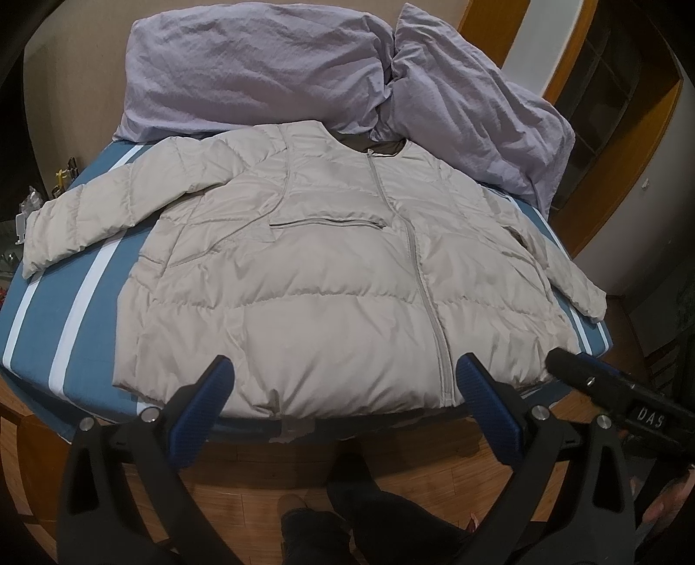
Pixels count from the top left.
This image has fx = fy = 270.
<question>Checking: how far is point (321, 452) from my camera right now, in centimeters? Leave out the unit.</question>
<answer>71.0</answer>
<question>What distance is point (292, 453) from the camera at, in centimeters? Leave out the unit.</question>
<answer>68.8</answer>
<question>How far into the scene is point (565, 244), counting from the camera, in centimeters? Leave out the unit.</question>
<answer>127.4</answer>
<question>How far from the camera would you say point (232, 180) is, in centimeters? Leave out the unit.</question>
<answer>31.6</answer>
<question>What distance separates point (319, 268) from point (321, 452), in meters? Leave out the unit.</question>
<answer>0.724</answer>
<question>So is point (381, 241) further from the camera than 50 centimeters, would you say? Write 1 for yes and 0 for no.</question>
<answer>0</answer>
